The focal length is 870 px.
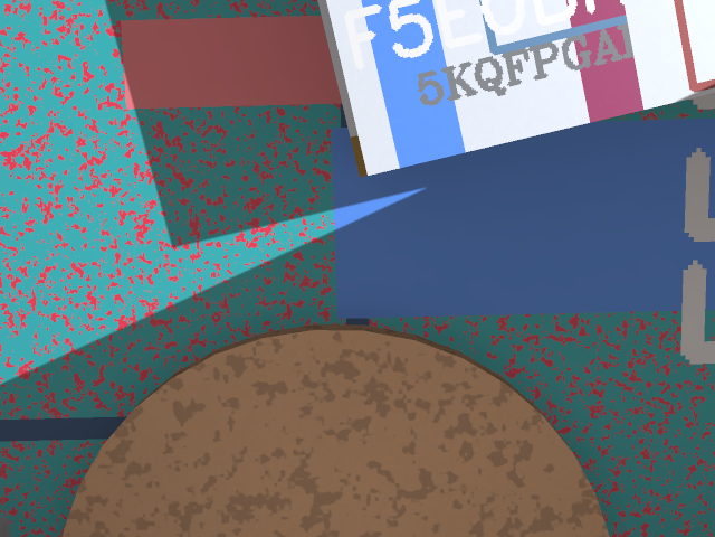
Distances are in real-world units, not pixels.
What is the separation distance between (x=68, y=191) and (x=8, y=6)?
0.03 m

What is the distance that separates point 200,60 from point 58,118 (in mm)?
23

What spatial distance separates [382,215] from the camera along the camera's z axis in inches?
5.16

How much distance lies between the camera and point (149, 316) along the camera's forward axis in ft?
0.44

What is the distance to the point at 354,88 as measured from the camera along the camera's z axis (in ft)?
0.34

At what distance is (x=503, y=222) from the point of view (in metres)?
0.13

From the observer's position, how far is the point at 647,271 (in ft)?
0.43

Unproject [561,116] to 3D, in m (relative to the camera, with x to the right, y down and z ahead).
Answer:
(0.024, -0.018, 0.104)

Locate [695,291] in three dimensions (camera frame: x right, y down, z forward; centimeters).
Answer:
(5.1, 0.3, 13.2)

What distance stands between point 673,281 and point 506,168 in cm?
3.1

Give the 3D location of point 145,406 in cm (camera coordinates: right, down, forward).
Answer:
(-3.2, 2.1, 13.2)

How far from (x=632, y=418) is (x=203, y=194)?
0.244ft

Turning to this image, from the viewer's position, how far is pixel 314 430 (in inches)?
5.20

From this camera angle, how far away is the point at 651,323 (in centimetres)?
13.3

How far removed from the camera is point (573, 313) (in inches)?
5.24

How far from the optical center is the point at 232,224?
0.432ft
